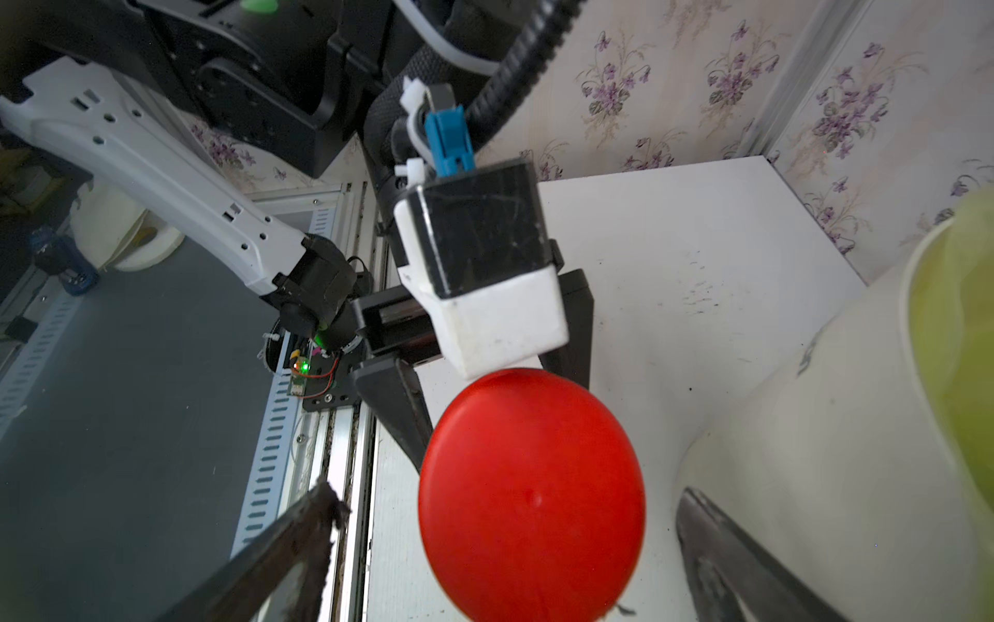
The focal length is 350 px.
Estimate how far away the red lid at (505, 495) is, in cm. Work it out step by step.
True size ~ 6.6 cm
Opposite edges: (419, 495), (644, 495)
Size in pixels = 644 - 419 = 225 px
Depth = focal length * true size / size in pixels = 350 * 6.6 / 225 = 10.3 cm
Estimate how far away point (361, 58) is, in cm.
15.5
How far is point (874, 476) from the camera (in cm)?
14.0
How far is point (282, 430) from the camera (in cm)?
42.5
